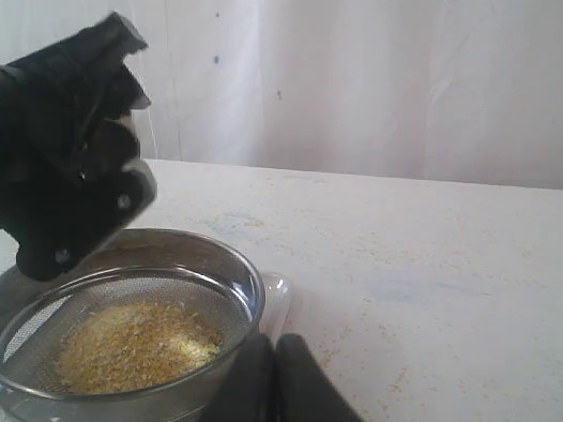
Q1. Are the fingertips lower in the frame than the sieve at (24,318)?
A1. Yep.

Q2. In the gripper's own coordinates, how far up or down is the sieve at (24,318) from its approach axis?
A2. It's 13.8 centimeters down in the gripper's frame.

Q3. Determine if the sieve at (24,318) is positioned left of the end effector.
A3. Yep

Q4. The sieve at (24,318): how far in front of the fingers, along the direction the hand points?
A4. 27.9 centimeters or so.

